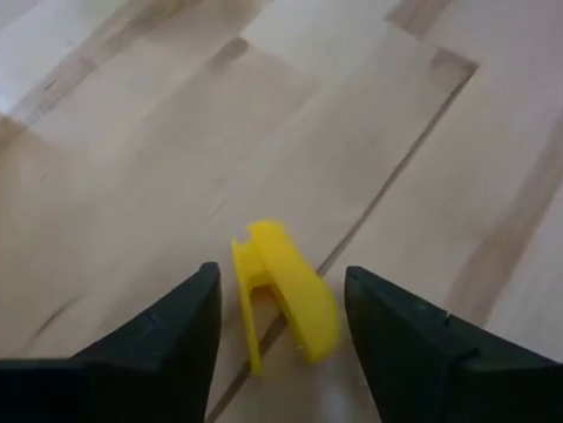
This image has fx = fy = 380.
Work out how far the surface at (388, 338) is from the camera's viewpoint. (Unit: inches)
It's 3.2 in away.
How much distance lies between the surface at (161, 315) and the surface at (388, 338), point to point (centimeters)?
I get 4.7 cm.
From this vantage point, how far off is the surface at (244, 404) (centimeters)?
Its depth is about 10.6 cm.
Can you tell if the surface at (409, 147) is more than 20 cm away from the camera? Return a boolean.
False
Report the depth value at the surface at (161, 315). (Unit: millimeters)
Roughly 72 mm from the viewpoint.
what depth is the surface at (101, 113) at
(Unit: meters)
0.141 m or so.
